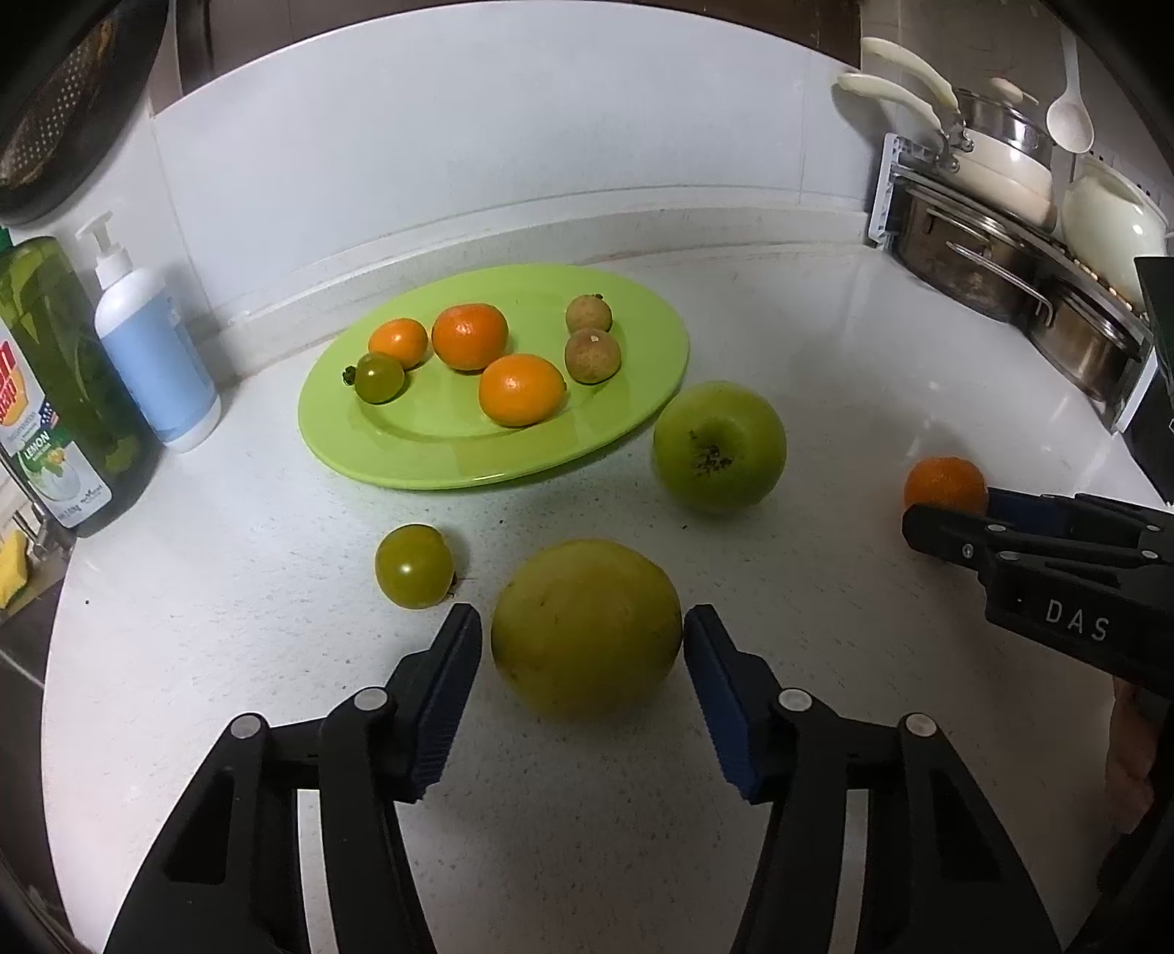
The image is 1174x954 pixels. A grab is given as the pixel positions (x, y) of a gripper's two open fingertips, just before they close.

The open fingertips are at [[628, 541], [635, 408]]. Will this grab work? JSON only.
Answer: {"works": false, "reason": "slips"}

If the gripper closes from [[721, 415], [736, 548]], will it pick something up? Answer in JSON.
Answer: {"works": true}

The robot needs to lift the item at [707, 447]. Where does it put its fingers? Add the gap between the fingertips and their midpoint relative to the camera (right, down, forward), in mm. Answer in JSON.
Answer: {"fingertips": [[633, 457], [792, 479]], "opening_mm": 63, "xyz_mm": [50, -11, 166]}

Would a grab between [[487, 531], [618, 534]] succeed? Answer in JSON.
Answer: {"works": false, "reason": "misses"}

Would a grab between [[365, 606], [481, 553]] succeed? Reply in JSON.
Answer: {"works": true}

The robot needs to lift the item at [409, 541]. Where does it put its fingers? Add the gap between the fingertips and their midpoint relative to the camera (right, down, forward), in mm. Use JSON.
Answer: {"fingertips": [[365, 618], [481, 544]], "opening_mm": 51, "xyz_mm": [-56, 29, 151]}

